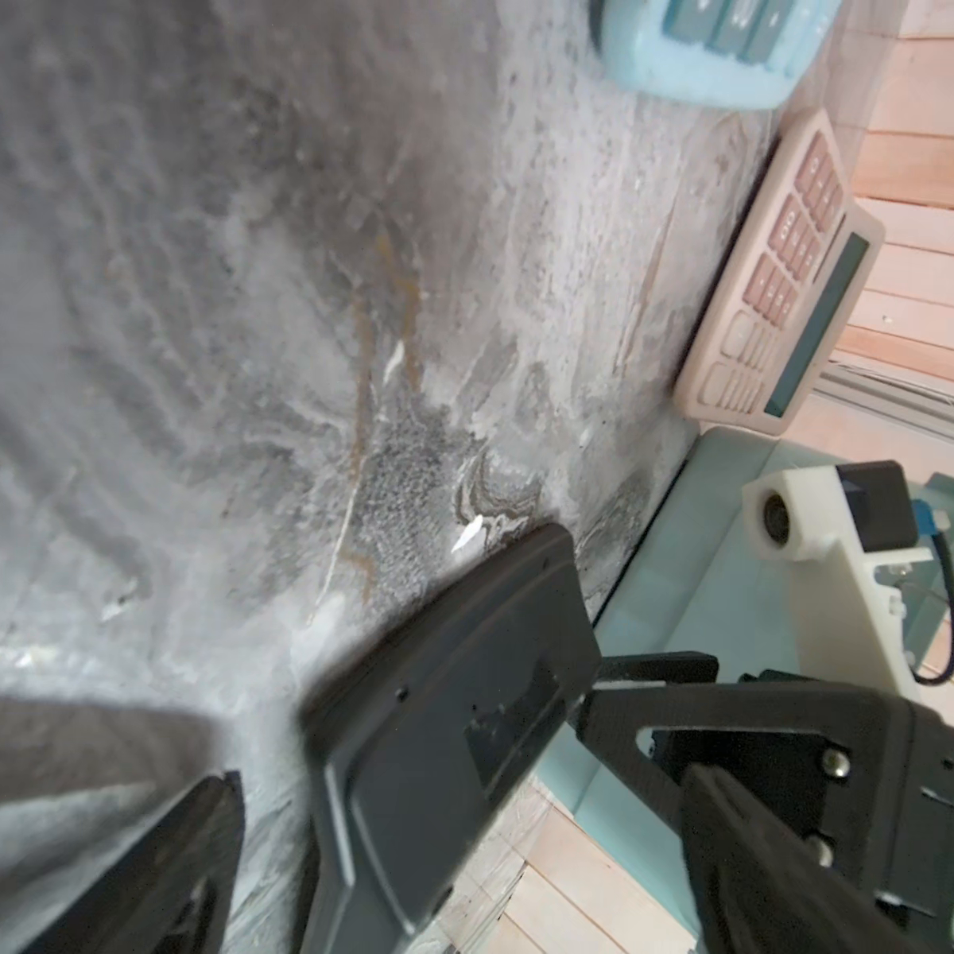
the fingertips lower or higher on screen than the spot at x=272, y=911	Higher
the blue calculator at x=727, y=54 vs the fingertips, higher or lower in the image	Higher
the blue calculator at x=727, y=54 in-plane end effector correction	Right by 5.5 centimetres, up by 11.3 centimetres
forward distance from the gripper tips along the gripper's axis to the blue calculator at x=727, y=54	7.5 centimetres
